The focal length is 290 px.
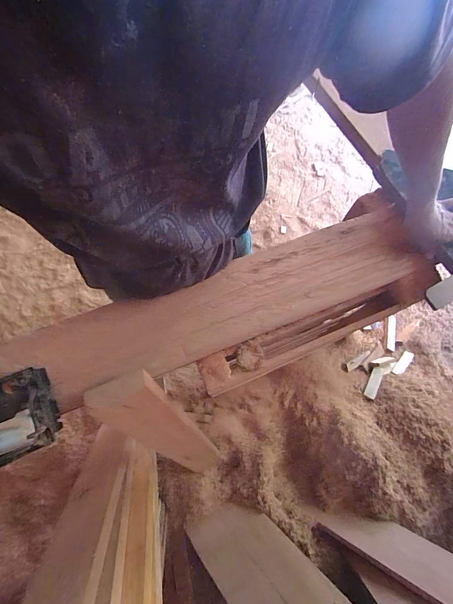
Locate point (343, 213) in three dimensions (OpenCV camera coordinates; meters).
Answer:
(0.570, -0.434, 1.393)

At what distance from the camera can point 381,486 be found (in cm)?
78.0

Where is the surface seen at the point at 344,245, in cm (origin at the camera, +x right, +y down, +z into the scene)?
(23.9, -11.5, 57.7)

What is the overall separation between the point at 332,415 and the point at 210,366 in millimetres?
607

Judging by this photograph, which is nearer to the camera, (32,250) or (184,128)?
(184,128)

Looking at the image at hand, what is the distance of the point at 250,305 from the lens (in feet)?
1.754

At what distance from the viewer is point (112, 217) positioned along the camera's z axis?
252 mm

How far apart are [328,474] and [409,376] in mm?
453

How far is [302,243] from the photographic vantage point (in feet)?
1.887

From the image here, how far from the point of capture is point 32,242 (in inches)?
51.97

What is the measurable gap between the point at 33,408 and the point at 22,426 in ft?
0.095

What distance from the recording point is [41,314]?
124.1 centimetres

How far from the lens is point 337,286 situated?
0.564 meters

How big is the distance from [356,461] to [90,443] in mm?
882

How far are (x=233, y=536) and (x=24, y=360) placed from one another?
740 mm

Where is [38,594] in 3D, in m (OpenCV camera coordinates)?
(-0.336, 0.523, 0.510)

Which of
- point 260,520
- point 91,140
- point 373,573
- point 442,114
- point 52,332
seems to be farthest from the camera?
point 260,520

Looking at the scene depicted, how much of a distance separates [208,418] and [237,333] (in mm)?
624

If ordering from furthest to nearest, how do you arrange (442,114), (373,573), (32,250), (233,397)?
1. (32,250)
2. (233,397)
3. (373,573)
4. (442,114)

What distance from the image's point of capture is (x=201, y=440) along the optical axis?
0.771m

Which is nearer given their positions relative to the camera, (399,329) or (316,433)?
(316,433)

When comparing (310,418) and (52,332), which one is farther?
(310,418)

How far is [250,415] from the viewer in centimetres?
101.8
